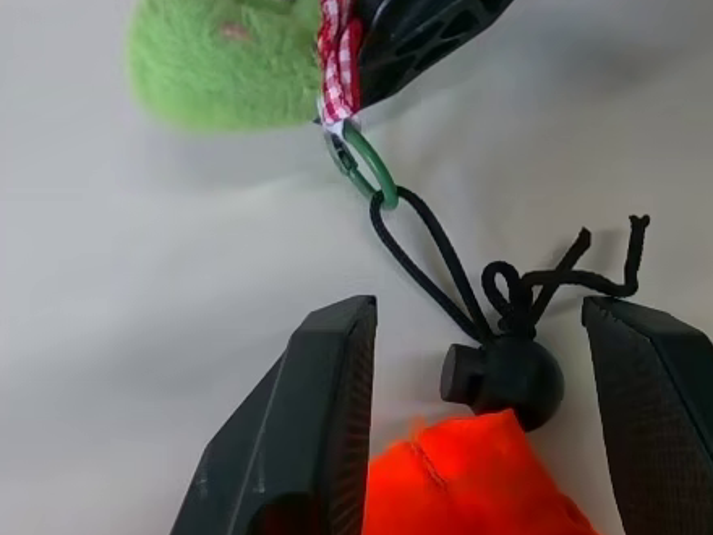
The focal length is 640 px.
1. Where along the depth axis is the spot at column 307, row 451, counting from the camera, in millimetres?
About 65 millimeters
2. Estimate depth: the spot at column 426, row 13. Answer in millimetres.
About 118 millimeters
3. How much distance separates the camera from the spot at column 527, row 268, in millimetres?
About 126 millimeters
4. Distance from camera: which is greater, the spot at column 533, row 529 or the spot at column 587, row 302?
The spot at column 587, row 302
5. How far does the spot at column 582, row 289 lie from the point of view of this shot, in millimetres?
About 121 millimeters
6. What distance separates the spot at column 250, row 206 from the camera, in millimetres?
About 150 millimeters
